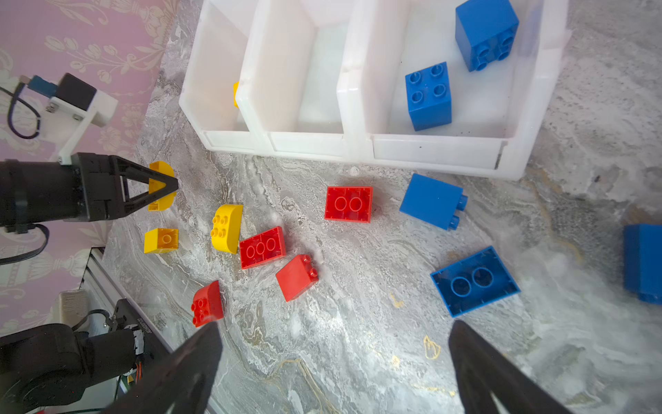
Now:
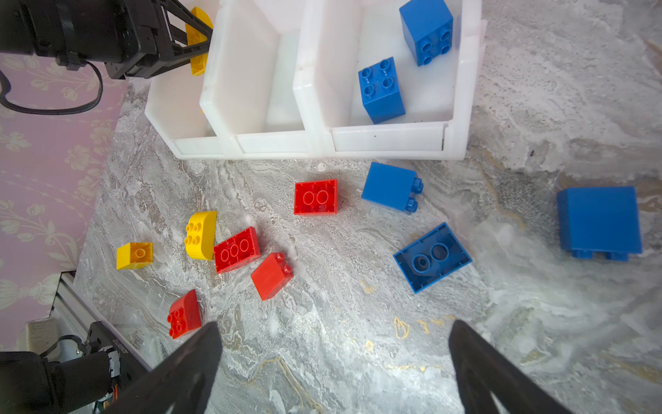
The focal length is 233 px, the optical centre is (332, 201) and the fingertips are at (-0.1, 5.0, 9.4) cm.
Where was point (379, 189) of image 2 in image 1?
[421, 205]
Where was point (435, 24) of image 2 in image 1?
[498, 28]
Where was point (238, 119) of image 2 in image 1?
[272, 116]
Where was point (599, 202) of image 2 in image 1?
out of view
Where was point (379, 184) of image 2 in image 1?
[421, 198]
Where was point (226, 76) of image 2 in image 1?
[263, 71]
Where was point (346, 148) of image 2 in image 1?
[386, 156]
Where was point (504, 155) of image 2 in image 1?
[564, 178]
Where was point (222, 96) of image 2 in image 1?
[258, 92]
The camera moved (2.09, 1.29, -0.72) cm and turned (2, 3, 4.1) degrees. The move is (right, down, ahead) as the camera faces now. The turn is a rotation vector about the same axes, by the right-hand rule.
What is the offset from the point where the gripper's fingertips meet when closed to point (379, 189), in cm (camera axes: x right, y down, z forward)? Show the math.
In image 1: (421, 205)
Lens distortion: small
With the camera's turn undone = (421, 205) rotated by (-2, -3, -4.1) degrees = (408, 207)
Disparity in x = 408 - 379 = 29 px
Pixels from centre = 408 - 332 = 76 px
Depth = (focal length * move right - pixels from centre * move ahead) / disparity = (233 * 2.09 - 76 * (-0.72)) / 29 = (486.97 - (-54.72)) / 29 = 541.69 / 29 = 18.7 cm
Right of the camera = (x - centre x) * depth / focal length = (379 - 332) * 18.7 / 233 = 3.8 cm
Down from the camera = (y - centre y) * depth / focal length = (189 - 201) * 18.7 / 233 = -1.0 cm
Offset = (right, down, depth) - fingertips = (3.8, -1.0, 18.7) - (-0.1, 5.0, 9.4) = (3.9, -6.0, 9.3) cm
Would the fingertips close on that exact spot? no
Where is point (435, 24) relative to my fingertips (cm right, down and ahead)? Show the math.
In image 1: (498, 28)
Lens distortion: small
With the camera's turn undone = (498, 28) rotated by (-2, -3, -4.1) degrees = (465, 35)
Disparity in x = 465 - 435 = 30 px
Pixels from centre = 465 - 332 = 133 px
Depth = (focal length * move right - pixels from centre * move ahead) / disparity = (233 * 2.09 - 133 * (-0.72)) / 30 = (486.97 - (-95.76)) / 30 = 582.73 / 30 = 19.4 cm
Right of the camera ~ 8.6 cm
Down from the camera ~ -13.8 cm
Offset = (right, down, depth) - fingertips = (8.6, -13.8, 19.4) - (-0.1, 5.0, 9.4) = (8.7, -18.8, 10.0) cm
Would the fingertips close on that exact spot? no
